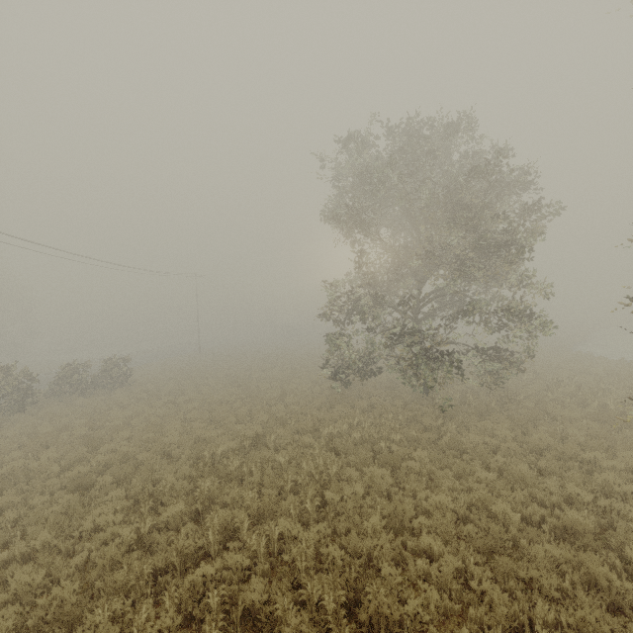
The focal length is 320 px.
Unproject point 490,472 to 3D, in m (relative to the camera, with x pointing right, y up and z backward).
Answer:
(5.51, -4.95, -10.05)

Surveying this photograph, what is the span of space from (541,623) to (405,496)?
3.84m

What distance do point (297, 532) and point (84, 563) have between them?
483 cm

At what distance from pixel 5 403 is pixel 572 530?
1117 inches

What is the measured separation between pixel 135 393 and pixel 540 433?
2445 cm

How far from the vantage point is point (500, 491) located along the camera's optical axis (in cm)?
819

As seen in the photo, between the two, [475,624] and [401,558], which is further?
[401,558]

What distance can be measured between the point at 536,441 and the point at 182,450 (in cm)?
1290

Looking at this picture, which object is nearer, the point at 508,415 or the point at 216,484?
the point at 216,484

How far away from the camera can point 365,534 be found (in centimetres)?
717

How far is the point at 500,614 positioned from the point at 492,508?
9.52 feet

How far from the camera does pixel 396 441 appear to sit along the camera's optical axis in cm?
1184

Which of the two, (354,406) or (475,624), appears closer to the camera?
(475,624)

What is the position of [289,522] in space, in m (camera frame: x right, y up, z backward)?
(-0.67, -5.05, -7.75)

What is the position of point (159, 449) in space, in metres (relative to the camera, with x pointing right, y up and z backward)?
(-6.17, -5.24, -12.46)

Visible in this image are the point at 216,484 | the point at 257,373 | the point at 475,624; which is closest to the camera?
the point at 475,624

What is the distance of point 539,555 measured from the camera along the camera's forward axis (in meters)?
6.04

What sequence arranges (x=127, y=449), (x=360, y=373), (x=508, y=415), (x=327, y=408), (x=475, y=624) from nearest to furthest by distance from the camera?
(x=475, y=624) → (x=127, y=449) → (x=508, y=415) → (x=327, y=408) → (x=360, y=373)

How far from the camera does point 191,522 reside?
787cm

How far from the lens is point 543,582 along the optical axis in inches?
214

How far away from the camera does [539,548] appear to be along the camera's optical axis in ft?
20.9

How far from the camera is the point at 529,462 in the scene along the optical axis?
32.6 feet
